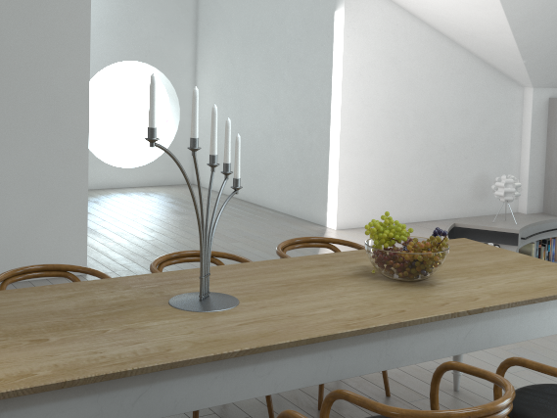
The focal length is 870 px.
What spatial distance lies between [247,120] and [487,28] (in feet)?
10.3

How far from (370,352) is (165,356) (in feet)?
2.60

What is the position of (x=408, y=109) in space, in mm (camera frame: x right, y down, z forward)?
(1377, -1053, 9086)

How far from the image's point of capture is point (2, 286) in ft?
12.9

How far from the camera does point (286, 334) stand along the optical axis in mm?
2981

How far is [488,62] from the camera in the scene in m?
9.52

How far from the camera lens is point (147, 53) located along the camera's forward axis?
11017 mm

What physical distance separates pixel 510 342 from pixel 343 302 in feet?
2.38

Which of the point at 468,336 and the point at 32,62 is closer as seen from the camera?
the point at 468,336

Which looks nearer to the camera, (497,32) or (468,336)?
(468,336)

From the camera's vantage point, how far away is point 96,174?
10953 mm

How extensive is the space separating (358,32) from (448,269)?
201 inches

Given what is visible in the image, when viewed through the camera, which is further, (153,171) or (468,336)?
(153,171)

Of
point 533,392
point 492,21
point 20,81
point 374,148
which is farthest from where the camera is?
point 374,148

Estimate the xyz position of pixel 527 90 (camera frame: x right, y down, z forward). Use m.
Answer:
(2.89, -1.37, 9.90)

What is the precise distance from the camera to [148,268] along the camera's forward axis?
23.2ft

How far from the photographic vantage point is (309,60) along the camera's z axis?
905cm

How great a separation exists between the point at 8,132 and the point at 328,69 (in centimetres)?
356

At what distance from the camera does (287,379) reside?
298 cm

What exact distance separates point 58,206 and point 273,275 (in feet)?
11.0

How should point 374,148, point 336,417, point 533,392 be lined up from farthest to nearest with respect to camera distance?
point 374,148
point 336,417
point 533,392

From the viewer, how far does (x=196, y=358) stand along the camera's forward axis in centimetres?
274

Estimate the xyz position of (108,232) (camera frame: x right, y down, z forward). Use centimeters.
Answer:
(-163, 22, 842)
